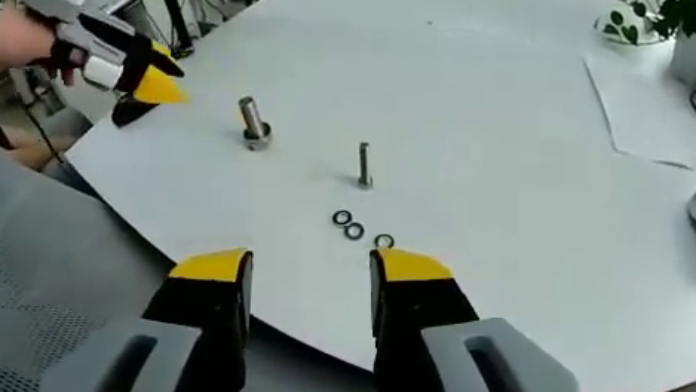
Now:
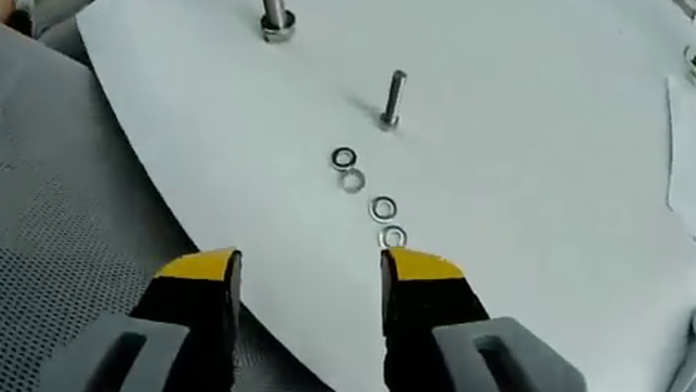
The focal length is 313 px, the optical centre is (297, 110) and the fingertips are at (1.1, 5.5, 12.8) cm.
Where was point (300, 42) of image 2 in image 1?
[278, 143]
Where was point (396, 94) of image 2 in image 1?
[366, 160]
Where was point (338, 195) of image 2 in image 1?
[346, 245]
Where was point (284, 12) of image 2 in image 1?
[261, 124]
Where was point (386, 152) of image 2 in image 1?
[373, 204]
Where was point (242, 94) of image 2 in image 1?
[245, 194]
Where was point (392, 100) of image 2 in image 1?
[364, 165]
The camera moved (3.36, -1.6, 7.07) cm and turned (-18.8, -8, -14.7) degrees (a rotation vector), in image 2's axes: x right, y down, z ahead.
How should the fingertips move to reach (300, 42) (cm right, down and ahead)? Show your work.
In image 1: (278, 143)
Lens distortion: small
With the camera's turn undone = (278, 143) rotated by (18.8, 8, 14.7) degrees = (327, 40)
Parallax in x = 327 − 300 = 27 px
Pixels from centre = 327 − 297 = 30 px
Depth = (focal length × move right − pixels from centre × move ahead) / parallax = (313 × 3.36 − 30 × 7.07) / 27 = (1051.68 − 212.1) / 27 = 839.58 / 27 = 31.1 cm
Right of the camera ≈ 0.3 cm
Down from the camera ≈ -6.9 cm
From the fingertips = (right, down, depth) − fingertips = (0.3, -6.9, 31.1) − (1.1, 5.5, 12.8) = (-0.8, -12.4, 18.3) cm
Is that point where the fingertips would close? no
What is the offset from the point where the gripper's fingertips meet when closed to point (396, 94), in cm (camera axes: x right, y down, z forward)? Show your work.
In image 1: (366, 160)
Lens distortion: too large to triangulate
Depth ≈ 21.1 cm
Right of the camera ≈ 6.9 cm
Down from the camera ≈ -1.1 cm
From the fingertips = (right, down, depth) − fingertips = (6.9, -1.1, 21.1) − (1.1, 5.5, 12.8) = (5.8, -6.6, 8.3) cm
Is that point where the fingertips would close? no
